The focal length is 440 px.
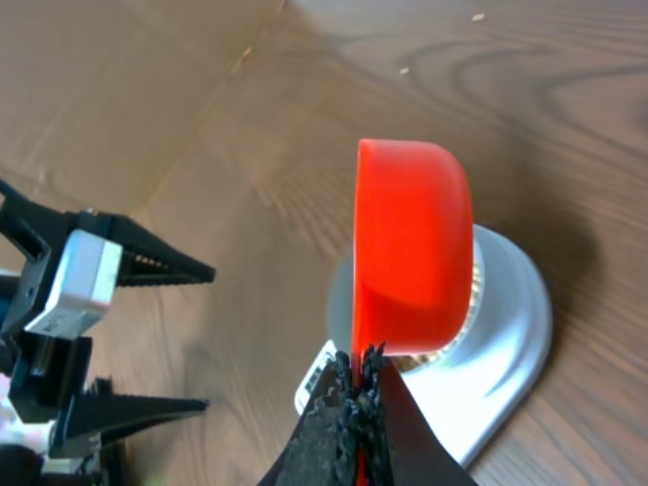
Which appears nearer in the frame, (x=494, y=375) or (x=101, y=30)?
(x=494, y=375)

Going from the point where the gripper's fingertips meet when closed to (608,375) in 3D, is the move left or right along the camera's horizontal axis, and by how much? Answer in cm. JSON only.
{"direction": "right", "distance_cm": 16.6}

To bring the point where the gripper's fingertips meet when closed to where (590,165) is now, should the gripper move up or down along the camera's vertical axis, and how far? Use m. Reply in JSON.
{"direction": "up", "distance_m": 0.092}

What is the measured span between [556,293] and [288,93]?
1.820 feet

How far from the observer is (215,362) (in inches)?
21.17

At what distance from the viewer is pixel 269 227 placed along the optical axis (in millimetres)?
584

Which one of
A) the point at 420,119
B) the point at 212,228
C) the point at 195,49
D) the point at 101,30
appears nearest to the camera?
the point at 420,119

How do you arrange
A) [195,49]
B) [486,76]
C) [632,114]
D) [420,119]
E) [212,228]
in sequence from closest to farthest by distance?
[632,114] < [486,76] < [420,119] < [212,228] < [195,49]

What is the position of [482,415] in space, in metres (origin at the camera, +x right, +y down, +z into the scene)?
(0.101, 0.109, 0.273)

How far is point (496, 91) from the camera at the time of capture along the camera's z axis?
16.19 inches

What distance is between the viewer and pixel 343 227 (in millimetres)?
481

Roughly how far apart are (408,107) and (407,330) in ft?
1.413

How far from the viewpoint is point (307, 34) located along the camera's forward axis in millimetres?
776

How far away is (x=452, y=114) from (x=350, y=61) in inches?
9.72

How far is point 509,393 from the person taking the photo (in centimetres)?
26.8

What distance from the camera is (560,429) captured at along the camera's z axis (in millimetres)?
259

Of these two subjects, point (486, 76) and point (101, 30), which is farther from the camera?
point (101, 30)

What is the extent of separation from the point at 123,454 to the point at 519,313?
55.2 centimetres

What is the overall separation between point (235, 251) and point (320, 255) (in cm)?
17.4

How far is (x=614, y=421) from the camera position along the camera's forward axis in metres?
0.242

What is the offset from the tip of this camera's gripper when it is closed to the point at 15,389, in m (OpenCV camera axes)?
(-0.163, 0.041, 0.137)

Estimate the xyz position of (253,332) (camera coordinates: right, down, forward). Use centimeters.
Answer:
(-8.1, 10.3, 51.0)

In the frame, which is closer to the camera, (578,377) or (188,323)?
(578,377)

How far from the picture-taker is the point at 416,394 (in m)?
0.296

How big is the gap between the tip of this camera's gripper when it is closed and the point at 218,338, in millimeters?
487

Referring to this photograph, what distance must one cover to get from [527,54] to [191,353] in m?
0.521

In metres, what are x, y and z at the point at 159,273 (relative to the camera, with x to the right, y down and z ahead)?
(-0.121, 0.022, 0.330)
